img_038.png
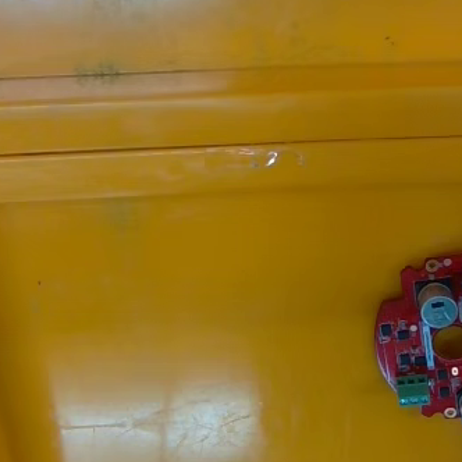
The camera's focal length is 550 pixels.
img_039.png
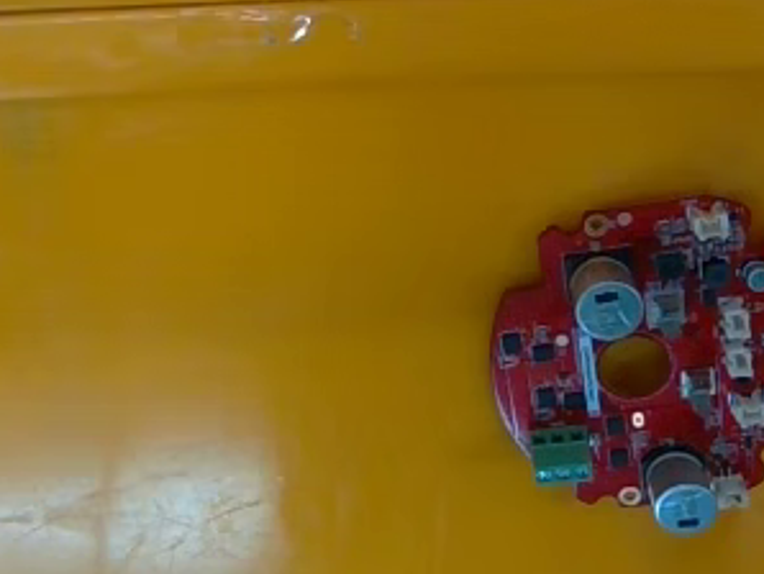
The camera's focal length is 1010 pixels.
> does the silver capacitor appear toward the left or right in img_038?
right
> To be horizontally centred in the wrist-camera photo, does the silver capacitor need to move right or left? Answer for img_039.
left
